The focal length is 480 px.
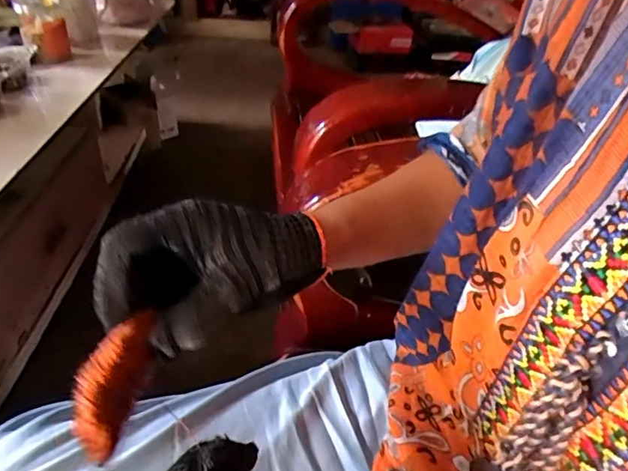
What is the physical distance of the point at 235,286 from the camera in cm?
26.9

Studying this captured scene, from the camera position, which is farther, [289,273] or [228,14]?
[228,14]

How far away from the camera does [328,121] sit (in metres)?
0.612

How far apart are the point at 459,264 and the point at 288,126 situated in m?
0.931

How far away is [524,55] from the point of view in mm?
278

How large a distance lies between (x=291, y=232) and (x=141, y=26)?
3.547 ft

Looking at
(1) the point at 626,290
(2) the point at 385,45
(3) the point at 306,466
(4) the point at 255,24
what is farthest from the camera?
(4) the point at 255,24

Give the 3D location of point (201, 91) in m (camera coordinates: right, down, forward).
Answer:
(-0.476, -0.613, 1.988)

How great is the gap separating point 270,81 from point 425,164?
1993 millimetres

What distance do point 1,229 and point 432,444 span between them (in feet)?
2.395

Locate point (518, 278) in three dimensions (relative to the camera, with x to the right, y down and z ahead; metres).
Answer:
(0.099, 0.020, 0.236)

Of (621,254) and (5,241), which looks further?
(5,241)

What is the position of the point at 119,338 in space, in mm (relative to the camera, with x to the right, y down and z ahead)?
(-101, 53, 251)

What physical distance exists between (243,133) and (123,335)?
5.335 feet

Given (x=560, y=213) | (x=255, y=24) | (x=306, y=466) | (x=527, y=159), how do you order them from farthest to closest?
1. (x=255, y=24)
2. (x=306, y=466)
3. (x=527, y=159)
4. (x=560, y=213)

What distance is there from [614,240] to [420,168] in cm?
19.9

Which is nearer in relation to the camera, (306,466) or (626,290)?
(626,290)

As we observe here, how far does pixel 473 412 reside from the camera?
0.977 ft

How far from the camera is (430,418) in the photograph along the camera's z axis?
1.188 feet

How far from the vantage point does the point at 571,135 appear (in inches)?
8.48

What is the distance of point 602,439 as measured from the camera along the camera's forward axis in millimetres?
205

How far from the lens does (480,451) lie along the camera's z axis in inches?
11.55

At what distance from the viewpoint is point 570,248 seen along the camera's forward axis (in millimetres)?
212
